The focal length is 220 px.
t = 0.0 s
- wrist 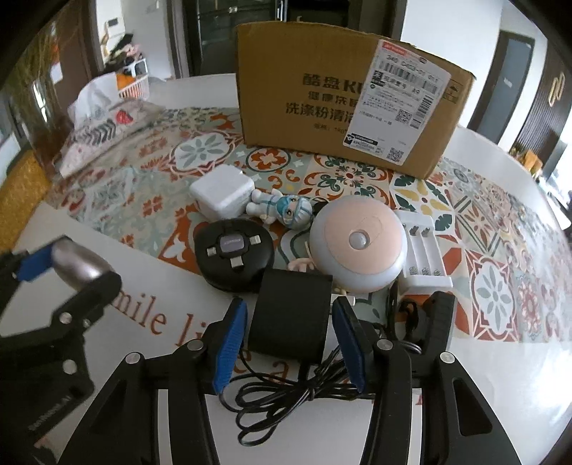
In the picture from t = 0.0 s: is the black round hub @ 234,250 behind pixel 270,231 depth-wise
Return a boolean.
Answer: False
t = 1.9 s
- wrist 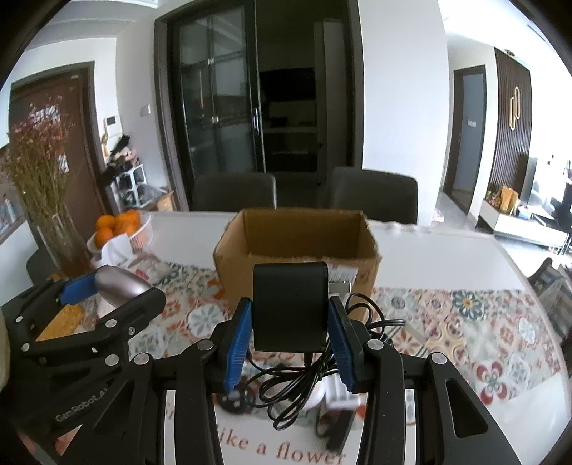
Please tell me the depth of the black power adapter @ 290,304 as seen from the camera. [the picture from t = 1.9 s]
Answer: Estimated at 11.8 centimetres.
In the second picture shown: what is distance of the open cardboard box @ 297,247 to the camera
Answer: Somewhere near 44.6 centimetres.
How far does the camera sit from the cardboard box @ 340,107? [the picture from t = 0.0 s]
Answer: About 18.0 centimetres.
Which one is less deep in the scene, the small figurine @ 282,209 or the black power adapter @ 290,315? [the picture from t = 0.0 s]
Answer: Looks like the black power adapter.
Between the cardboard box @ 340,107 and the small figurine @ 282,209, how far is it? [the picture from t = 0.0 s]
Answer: That's roughly 12.2 centimetres.
